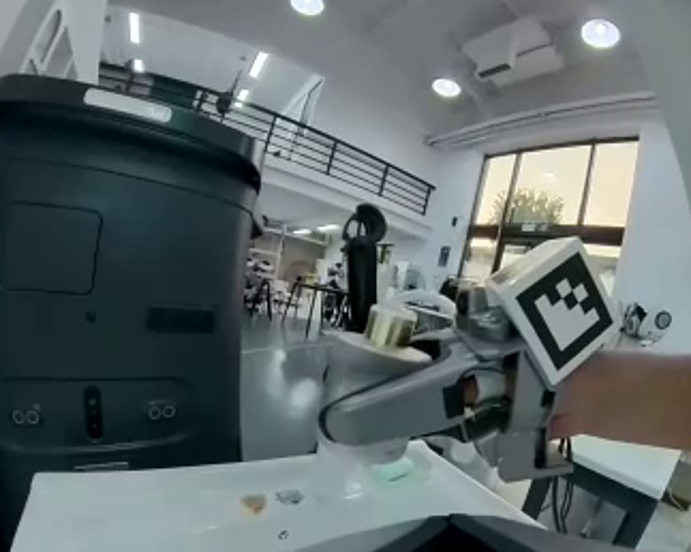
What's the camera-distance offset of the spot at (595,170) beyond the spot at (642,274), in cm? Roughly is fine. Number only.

112

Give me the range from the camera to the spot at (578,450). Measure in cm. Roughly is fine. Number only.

71

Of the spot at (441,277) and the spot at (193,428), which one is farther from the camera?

spot at (441,277)

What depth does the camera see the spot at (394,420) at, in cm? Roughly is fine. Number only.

16

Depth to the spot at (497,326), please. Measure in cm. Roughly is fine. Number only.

17

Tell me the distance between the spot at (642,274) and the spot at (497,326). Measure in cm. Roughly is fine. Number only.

482

